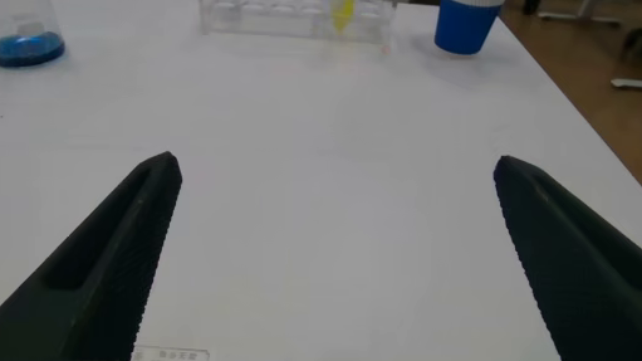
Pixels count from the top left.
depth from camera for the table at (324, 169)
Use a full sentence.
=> Along the camera's viewing axis, the table at (324, 169) is 340mm out.
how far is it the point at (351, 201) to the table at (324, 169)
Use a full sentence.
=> The 3D distance between the point at (351, 201) and the table at (324, 169) comes to 42mm.
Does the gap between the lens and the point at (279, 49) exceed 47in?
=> no
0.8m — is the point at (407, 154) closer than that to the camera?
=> yes
